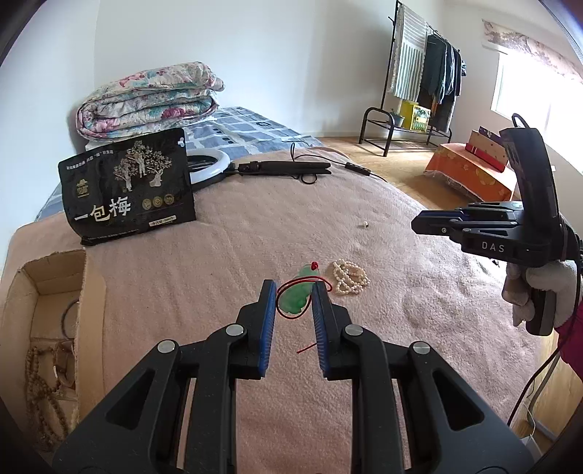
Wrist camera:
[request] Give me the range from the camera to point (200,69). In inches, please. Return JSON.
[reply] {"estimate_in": 29.9}
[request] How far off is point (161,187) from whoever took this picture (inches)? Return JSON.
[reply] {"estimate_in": 11.5}
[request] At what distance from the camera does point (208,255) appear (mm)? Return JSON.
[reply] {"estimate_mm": 287}
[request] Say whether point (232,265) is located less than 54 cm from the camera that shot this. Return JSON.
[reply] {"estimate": true}
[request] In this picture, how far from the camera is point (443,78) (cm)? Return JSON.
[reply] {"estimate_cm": 138.1}
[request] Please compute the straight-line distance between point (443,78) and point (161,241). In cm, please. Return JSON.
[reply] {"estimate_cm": 241.4}
